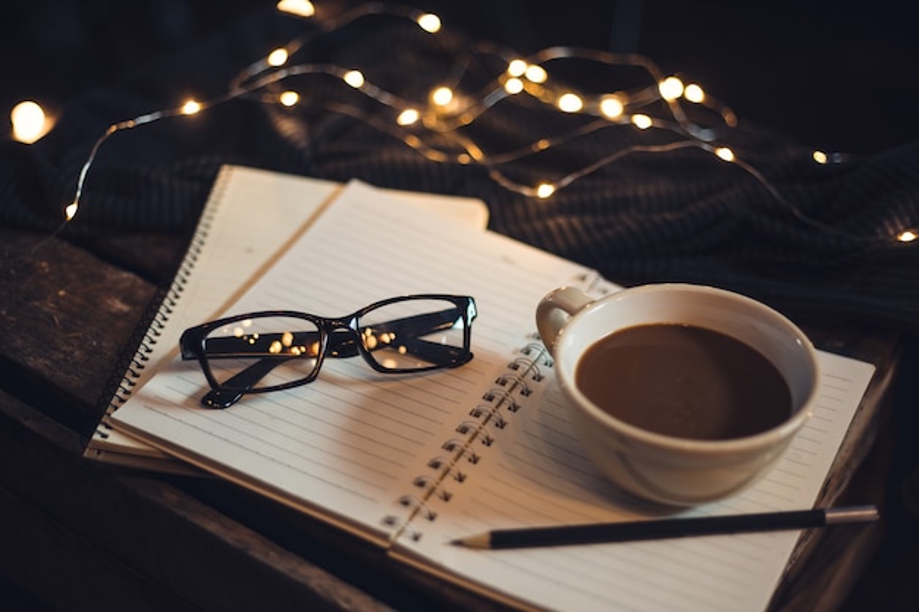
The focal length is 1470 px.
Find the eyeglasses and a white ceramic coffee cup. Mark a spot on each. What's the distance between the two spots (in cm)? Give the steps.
Eyeglasses: pixel (320, 338), depth ≈ 68.2 cm
White ceramic coffee cup: pixel (659, 451), depth ≈ 57.3 cm
Difference in the image plane ≈ 14.8 cm
Depth difference = 68.2 - 57.3 = 10.9 cm
Distance = √(difference in the image plane² + depth difference²) = √(14.8² + 10.9²) = 18.4 cm
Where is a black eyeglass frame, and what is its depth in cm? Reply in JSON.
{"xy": [326, 350], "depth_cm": 68.8}
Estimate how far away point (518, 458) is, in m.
0.633
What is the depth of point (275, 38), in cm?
95.1
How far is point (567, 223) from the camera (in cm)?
78.6
